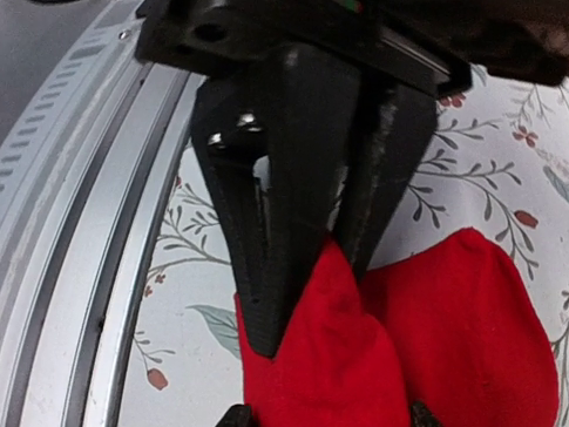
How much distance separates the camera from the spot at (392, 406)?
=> 78mm.
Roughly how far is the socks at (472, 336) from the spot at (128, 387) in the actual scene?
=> 113mm.
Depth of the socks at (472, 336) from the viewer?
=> 106mm.
